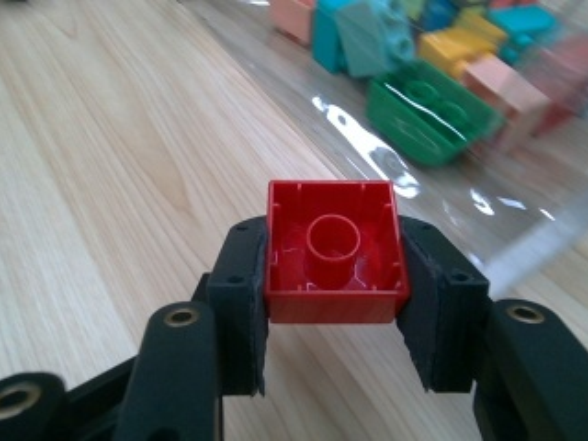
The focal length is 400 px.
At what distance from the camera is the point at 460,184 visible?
0.559ft

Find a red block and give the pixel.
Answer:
(331,250)

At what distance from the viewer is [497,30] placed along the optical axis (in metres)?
0.18

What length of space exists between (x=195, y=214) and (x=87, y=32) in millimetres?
146

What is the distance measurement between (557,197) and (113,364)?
0.599ft

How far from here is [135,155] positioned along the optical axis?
0.577ft

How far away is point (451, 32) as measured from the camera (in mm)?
179

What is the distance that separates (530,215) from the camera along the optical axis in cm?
16.2

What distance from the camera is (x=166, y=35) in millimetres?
225

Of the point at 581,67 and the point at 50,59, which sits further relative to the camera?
the point at 50,59

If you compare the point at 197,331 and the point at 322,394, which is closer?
the point at 197,331

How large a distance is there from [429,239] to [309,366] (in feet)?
0.21

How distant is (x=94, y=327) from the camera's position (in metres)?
0.13

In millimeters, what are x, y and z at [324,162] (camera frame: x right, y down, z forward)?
(13, -25, 176)

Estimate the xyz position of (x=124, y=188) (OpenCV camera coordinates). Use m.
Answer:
(-0.071, -0.013, 0.166)

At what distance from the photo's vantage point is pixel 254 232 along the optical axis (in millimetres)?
90

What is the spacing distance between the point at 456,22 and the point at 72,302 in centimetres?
19.7

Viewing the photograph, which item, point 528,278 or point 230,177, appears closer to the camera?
point 528,278
